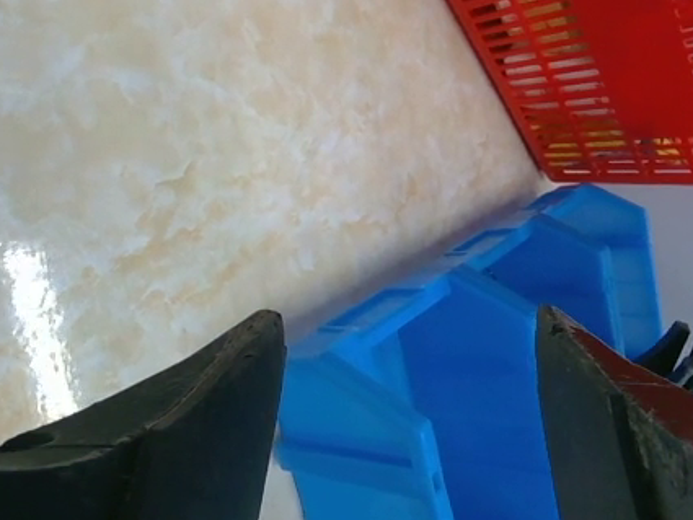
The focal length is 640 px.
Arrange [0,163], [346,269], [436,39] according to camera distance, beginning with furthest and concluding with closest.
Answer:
[436,39]
[346,269]
[0,163]

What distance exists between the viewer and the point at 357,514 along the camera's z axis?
0.357 meters

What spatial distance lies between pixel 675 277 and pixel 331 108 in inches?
24.88

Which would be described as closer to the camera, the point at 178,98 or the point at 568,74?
the point at 178,98

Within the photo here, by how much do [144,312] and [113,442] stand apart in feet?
0.847

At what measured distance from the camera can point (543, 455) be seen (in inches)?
16.97

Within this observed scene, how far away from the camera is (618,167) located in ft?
2.079

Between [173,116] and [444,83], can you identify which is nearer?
[173,116]

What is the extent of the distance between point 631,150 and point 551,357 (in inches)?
21.72

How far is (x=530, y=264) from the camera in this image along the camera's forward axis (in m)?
0.558

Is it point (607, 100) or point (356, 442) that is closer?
point (356, 442)

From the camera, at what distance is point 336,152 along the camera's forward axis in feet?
1.443

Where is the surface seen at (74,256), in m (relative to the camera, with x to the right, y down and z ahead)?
(-0.123, -0.002, 0.299)

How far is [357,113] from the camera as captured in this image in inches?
18.09

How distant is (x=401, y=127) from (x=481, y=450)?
253 mm

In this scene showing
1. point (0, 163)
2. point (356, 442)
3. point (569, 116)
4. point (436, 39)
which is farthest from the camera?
point (569, 116)

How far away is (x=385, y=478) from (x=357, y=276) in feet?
0.519

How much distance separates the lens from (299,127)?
0.412 metres

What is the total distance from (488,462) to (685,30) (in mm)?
365

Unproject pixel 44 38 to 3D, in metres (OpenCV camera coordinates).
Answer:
(-0.134, -0.099, 0.291)

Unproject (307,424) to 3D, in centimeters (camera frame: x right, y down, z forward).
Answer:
(-2.1, 9.2, 36.3)

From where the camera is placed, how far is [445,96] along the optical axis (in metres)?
0.555

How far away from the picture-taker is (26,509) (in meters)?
0.054
